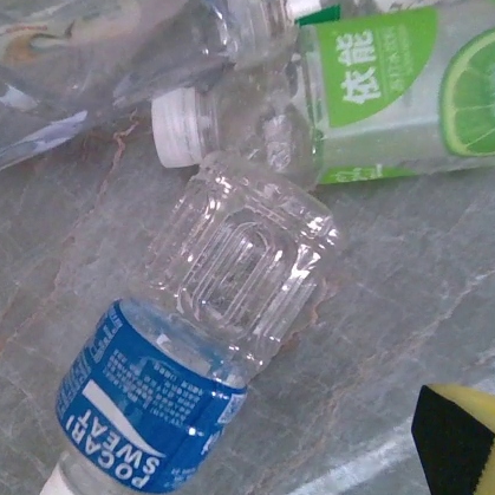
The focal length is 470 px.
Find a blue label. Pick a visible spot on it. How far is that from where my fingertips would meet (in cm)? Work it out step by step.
Where the fingertips would meet: pixel (193, 410), depth ≈ 9.4 cm
Blue label: pixel (144, 417), depth ≈ 15.4 cm
Ahead = object depth - fingertip depth = 15.4 - 9.4 = 6.0 cm
Right of the fingertips ≈ -1.6 cm
Down from the fingertips ≈ 2.5 cm
Straight-line distance = sqrt(ahead^2 + right^2 + down^2) = sqrt(6.0^2 + (-1.6)^2 + 2.5^2) = 6.7 cm
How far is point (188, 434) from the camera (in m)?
0.157
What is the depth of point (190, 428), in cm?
15.6
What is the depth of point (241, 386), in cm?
16.7
